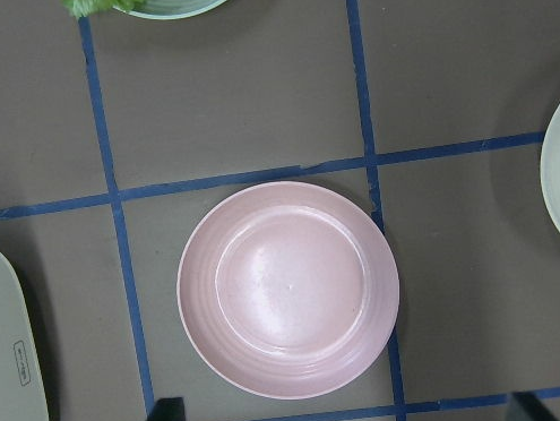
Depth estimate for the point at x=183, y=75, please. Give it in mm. Roughly 486 mm
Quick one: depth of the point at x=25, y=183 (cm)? Roughly 51 cm
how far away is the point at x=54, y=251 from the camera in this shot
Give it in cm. Roughly 51 cm
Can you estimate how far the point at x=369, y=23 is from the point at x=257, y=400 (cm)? Roughly 37 cm
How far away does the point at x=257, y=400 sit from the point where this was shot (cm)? Roughly 51 cm
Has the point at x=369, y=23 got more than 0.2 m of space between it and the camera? Yes
